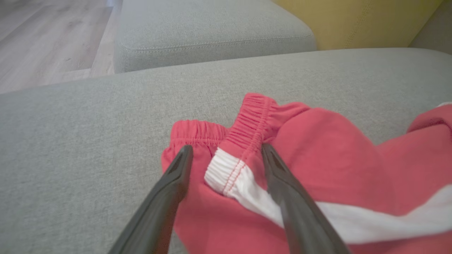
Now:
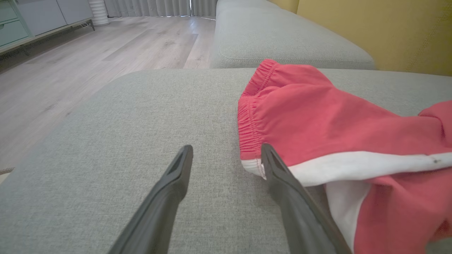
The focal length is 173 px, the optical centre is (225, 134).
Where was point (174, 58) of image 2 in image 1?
[83, 43]
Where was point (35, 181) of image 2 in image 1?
out of view
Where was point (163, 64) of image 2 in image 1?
[67, 53]
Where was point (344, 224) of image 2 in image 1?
out of view
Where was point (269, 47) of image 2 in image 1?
[188, 26]
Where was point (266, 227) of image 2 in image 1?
out of view
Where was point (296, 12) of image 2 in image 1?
out of view
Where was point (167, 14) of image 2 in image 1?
out of view
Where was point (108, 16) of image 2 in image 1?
out of view
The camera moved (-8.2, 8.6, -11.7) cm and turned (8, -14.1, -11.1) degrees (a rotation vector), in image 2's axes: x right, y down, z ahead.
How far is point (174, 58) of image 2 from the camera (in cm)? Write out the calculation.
In image 1: (83, 43)
Lens distortion: too large to triangulate
Depth ≈ 148.0 cm
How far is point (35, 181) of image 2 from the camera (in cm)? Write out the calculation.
In image 1: out of view, so can't triangulate
Depth ≈ 17.2 cm
